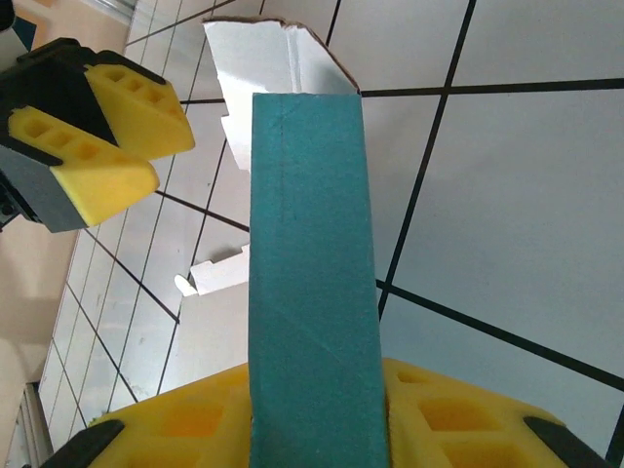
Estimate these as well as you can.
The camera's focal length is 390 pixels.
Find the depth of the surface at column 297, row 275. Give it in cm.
7.5
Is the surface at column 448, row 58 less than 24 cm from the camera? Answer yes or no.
yes
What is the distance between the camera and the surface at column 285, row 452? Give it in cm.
6.6
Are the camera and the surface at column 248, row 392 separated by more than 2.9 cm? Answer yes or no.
yes
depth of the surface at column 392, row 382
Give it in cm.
7.6
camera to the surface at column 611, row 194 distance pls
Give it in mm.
133
